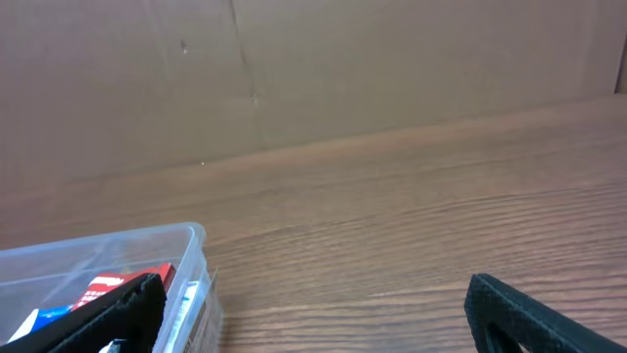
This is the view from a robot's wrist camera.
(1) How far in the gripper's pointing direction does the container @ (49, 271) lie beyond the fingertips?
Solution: Looks like 155 mm.
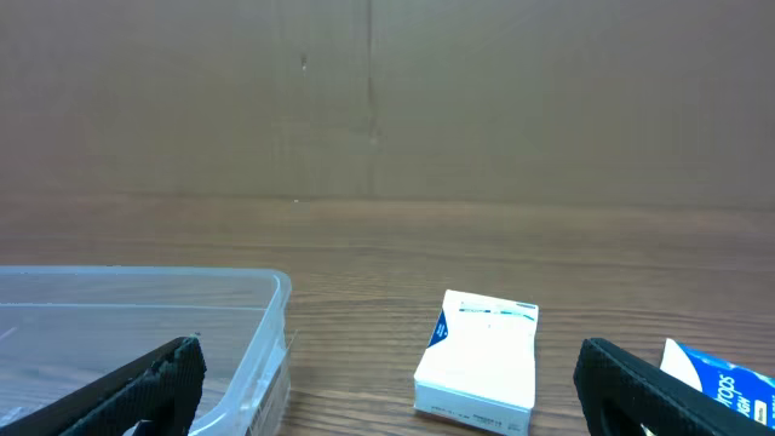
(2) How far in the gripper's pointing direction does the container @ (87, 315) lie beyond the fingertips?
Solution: Looks like 188 mm.
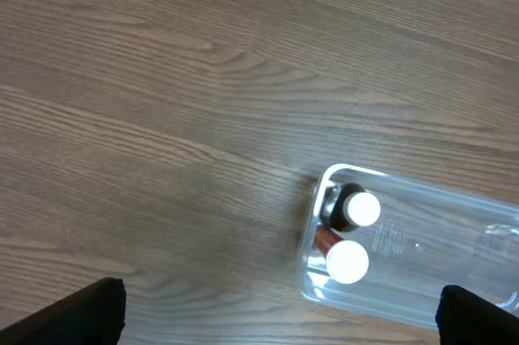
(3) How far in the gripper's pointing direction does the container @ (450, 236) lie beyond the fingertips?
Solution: Looks like 271 mm.
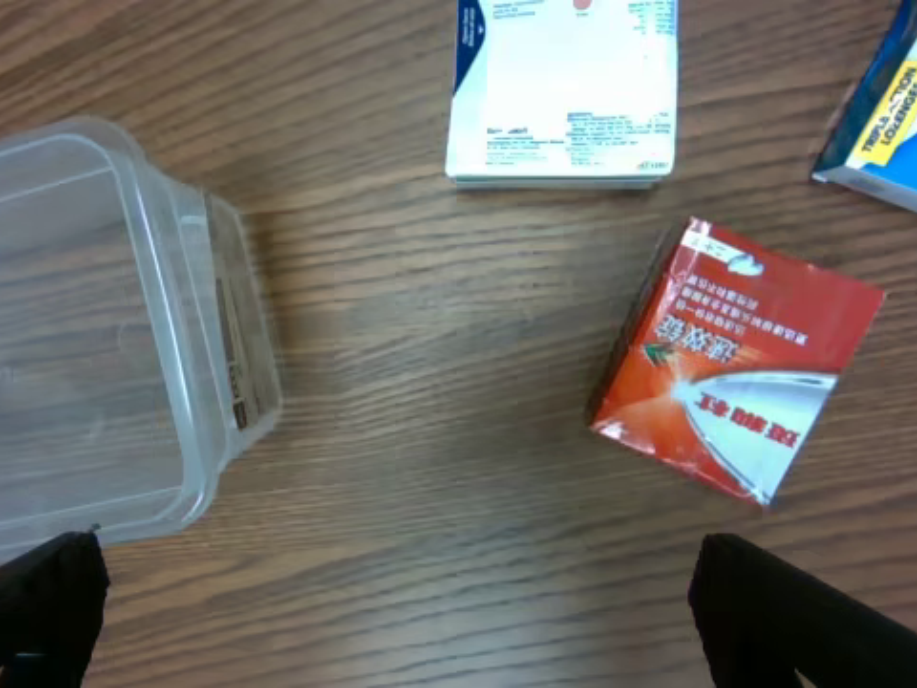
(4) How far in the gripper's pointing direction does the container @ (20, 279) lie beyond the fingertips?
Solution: Looks like 224 mm.
